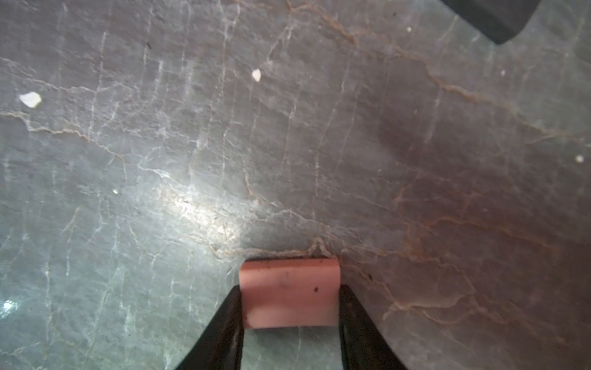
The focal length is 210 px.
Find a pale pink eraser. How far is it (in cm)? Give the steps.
Position in the image: (288, 289)
Edges: (241, 295), (338, 291)
Apparent span = sqrt((338 - 241)^2 + (295 - 291)^2) = 97 px
Actual span ≈ 4.2 cm
Depth = focal length * actual span / apparent span = 210 * 4.2 / 97 = 9.1 cm
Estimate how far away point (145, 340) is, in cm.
10.1
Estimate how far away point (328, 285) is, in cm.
8.9
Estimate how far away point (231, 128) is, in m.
0.095
